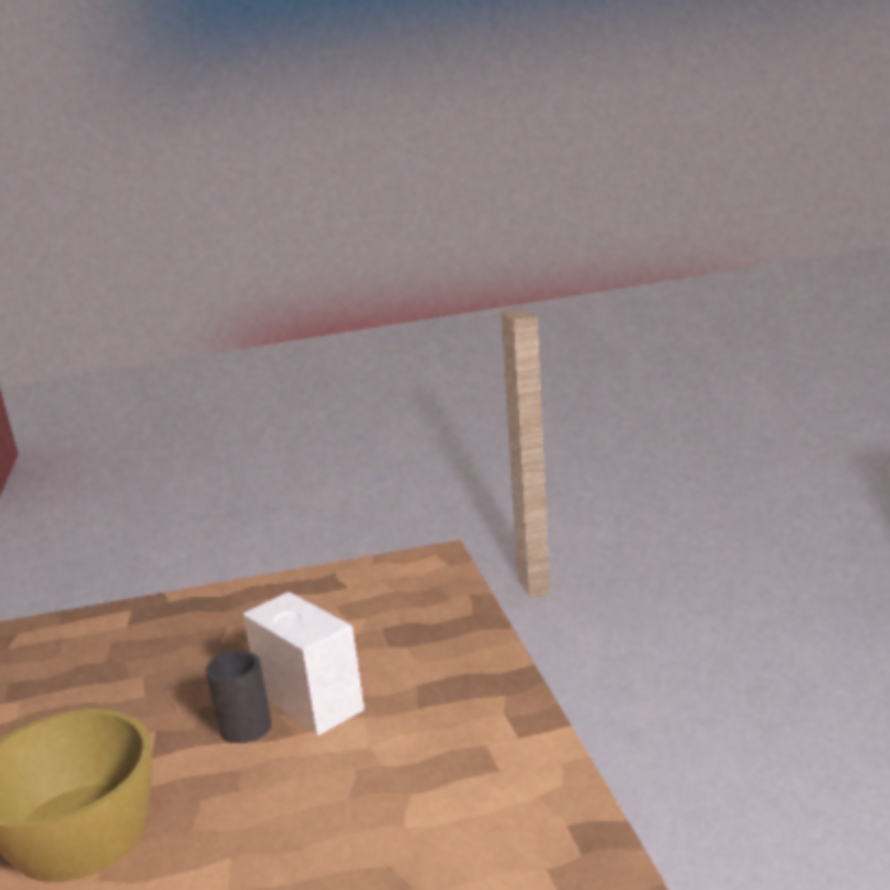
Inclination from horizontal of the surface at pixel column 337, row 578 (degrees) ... 0 degrees
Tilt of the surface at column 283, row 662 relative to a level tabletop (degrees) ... 90 degrees
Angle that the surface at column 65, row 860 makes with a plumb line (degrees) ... 17 degrees
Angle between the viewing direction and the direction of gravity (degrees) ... 70 degrees
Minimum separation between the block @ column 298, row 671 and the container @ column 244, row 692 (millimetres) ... 11 mm
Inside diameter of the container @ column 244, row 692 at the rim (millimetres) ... 32 mm
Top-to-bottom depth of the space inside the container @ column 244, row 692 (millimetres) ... 51 mm
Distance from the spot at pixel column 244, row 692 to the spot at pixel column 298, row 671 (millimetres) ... 40 mm
